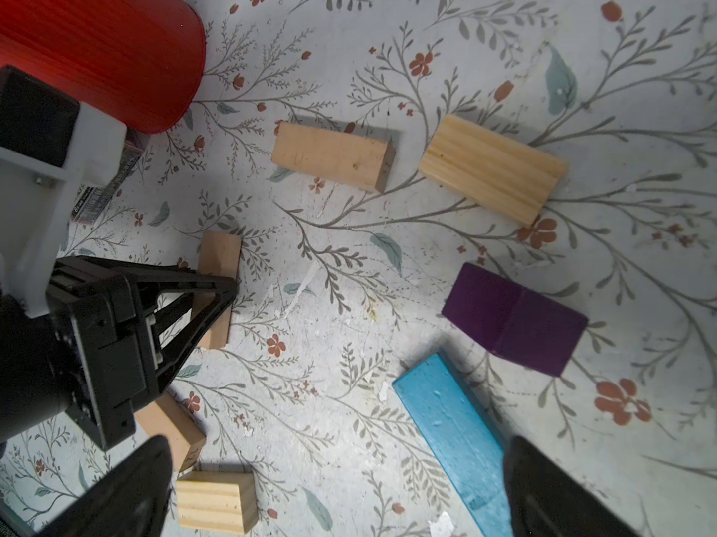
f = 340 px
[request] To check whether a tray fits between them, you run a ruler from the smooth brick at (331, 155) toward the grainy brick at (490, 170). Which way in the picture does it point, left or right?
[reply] Right.
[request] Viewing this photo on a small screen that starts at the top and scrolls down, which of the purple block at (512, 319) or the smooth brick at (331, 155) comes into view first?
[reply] The smooth brick.
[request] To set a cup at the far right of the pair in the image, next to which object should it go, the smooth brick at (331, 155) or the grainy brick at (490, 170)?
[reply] The grainy brick.
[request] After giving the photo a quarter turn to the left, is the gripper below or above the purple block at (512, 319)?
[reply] Below.
